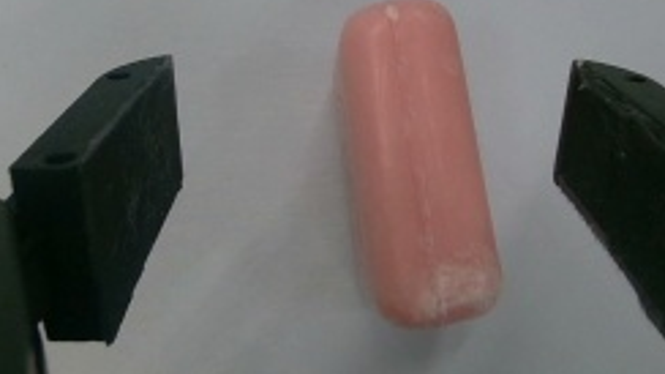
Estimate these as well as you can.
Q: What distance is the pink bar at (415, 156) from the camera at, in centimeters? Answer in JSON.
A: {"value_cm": 13.4}
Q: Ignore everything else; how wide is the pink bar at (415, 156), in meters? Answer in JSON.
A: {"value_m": 0.031}
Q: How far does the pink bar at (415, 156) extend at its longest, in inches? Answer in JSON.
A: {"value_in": 2.9}
